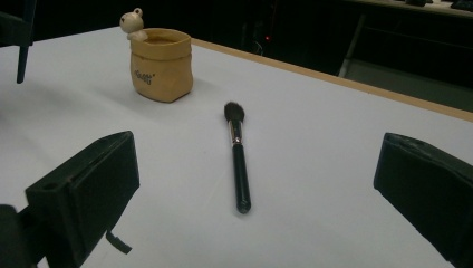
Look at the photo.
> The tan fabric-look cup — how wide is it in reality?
7.5 cm
